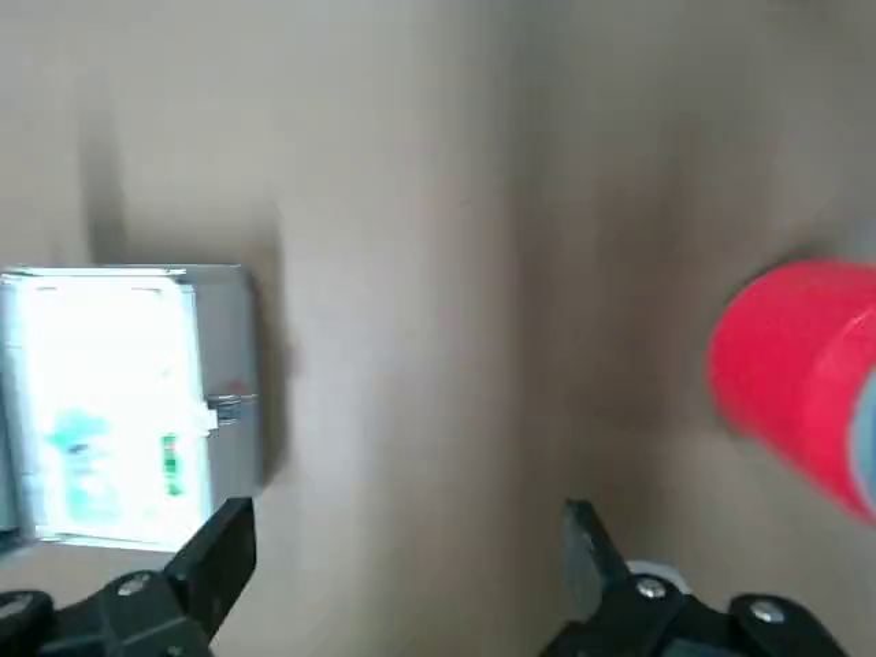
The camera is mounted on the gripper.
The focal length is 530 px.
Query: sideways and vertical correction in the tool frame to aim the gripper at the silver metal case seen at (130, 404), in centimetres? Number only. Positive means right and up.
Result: [-27.9, -5.2]
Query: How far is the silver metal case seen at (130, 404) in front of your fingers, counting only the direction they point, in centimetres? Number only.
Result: 31.5
